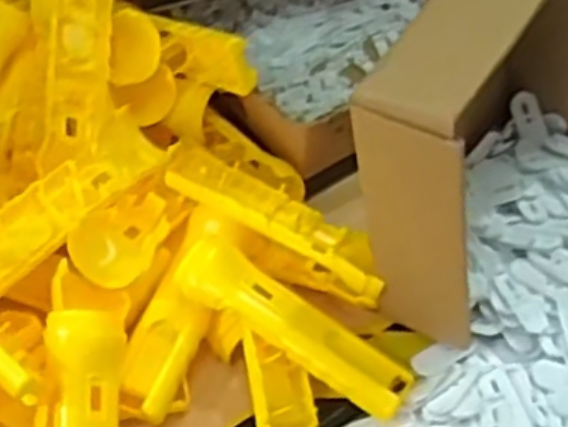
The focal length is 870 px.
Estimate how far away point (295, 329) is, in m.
0.54
